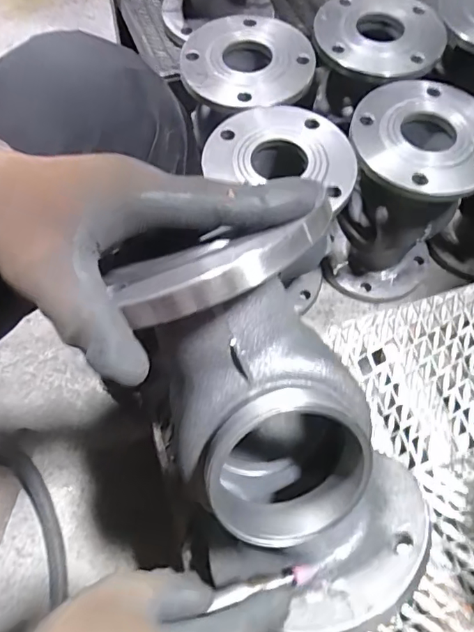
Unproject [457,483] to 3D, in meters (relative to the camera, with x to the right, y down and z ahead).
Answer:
(0.215, 0.163, 0.516)

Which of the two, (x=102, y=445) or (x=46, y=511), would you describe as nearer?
(x=46, y=511)

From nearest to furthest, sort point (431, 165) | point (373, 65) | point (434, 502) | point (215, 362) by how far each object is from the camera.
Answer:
point (215, 362), point (434, 502), point (431, 165), point (373, 65)

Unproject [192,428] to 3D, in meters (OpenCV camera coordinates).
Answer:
(-0.028, 0.071, 0.325)

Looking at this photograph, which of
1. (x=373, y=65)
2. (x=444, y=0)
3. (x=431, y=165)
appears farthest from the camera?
(x=444, y=0)

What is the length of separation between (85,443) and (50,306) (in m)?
0.527

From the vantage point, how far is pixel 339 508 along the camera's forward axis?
33.8 cm

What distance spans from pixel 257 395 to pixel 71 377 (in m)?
0.516

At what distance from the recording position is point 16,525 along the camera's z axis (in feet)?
2.206

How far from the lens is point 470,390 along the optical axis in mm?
554

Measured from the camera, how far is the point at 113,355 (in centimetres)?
23.8

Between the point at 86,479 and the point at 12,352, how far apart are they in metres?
0.229

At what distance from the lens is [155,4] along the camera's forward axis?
31.71 inches

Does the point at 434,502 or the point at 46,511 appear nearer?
the point at 434,502

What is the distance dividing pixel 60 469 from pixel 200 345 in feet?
1.609

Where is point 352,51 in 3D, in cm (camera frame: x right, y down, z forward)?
(15.6, -35.7, 66.9)

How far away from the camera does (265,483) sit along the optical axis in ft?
1.285

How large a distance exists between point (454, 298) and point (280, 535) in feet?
1.227

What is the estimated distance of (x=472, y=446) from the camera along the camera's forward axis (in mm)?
529

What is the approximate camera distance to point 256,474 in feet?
1.278

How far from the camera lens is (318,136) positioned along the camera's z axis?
590 millimetres

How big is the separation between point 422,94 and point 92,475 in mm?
658
